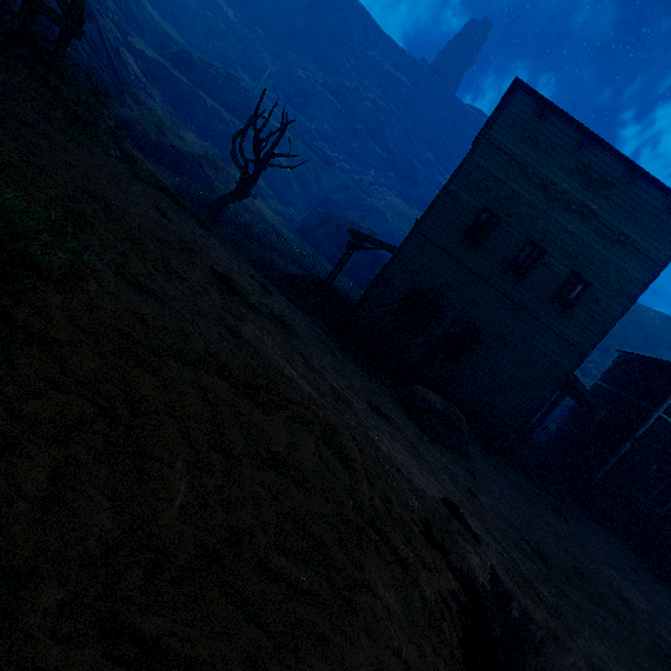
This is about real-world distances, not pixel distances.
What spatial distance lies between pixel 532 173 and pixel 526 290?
13.8 ft

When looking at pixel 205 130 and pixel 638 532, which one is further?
pixel 205 130

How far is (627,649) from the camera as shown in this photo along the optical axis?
9.32 metres

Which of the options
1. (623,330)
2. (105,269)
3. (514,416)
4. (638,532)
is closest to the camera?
(105,269)

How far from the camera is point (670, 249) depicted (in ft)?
50.6

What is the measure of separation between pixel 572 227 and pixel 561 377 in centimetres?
557

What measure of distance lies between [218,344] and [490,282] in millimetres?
14769

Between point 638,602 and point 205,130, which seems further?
point 205,130

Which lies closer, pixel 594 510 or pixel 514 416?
pixel 514 416

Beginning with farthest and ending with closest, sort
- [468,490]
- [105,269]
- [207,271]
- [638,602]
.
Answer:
[638,602] > [468,490] > [207,271] > [105,269]

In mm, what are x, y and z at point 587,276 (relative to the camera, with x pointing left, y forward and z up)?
(-9189, 15941, 2172)

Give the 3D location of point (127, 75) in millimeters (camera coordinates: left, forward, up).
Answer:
(15105, 31815, 18989)

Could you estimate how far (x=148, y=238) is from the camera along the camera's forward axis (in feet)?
20.7

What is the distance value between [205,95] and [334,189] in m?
28.0

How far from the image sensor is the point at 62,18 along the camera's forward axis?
904 cm

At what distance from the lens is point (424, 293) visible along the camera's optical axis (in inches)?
659

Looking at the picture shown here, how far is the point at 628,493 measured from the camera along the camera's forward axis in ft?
59.6

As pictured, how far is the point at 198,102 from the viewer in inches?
1987

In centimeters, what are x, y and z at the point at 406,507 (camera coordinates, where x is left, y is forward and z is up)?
(-50, 310, -119)

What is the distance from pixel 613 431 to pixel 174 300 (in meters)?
21.3

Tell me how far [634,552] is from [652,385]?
6.98 metres

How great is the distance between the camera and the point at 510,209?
15894mm

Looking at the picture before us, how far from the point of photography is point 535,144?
15.5 m
